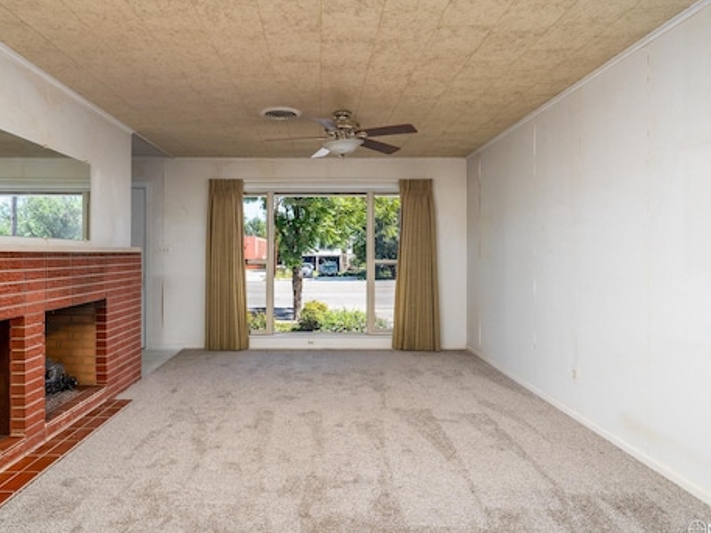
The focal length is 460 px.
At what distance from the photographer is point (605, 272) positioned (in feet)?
11.1

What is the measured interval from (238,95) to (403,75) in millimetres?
1310

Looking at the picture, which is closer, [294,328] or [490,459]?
[490,459]

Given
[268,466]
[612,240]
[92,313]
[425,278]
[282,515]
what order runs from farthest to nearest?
[425,278], [92,313], [612,240], [268,466], [282,515]

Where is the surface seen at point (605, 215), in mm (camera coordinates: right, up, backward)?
(1725, 362, -3372)

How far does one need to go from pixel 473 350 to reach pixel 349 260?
1997 mm

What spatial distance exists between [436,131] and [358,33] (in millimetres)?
2383

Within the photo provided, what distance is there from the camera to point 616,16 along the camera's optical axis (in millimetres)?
2598

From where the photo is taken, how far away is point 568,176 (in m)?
3.85

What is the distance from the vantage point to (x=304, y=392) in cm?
429

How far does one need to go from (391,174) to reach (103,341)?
159 inches

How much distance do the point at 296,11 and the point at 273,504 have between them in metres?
2.56

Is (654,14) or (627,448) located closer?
(654,14)

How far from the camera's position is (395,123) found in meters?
4.54

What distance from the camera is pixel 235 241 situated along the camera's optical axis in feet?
19.5

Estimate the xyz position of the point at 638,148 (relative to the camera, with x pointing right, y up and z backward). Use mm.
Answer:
(1748, 740, -3021)

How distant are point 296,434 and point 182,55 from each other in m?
2.67

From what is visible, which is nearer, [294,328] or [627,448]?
[627,448]

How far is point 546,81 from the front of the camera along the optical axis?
140 inches

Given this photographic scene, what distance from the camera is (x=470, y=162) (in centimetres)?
621

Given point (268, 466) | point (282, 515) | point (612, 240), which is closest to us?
point (282, 515)

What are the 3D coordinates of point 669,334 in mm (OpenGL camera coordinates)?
(1773, -385, -2818)

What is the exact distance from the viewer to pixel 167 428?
131 inches
